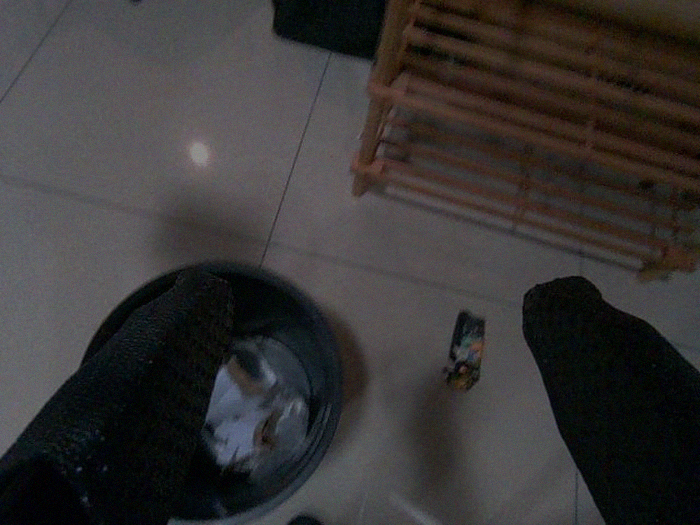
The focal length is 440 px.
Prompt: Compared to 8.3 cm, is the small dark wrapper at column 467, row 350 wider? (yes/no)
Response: no

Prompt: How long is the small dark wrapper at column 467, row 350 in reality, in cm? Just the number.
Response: 11.6

